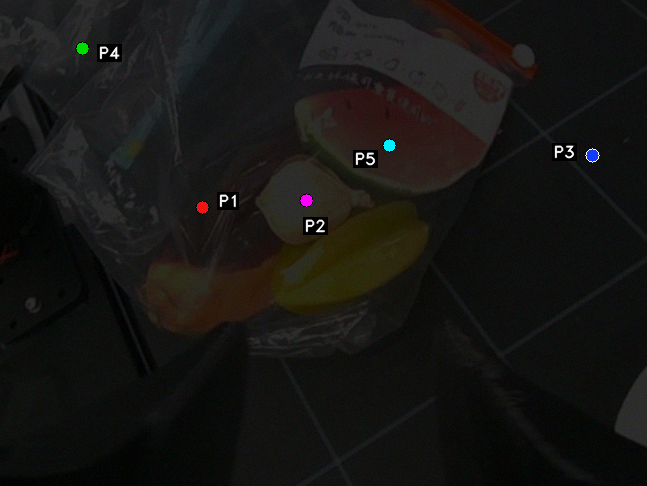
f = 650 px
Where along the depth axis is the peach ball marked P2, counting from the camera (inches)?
13.0
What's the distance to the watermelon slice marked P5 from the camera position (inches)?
13.8
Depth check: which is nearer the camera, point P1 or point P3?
point P1
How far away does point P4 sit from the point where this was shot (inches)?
20.3
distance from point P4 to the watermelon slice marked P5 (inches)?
11.6
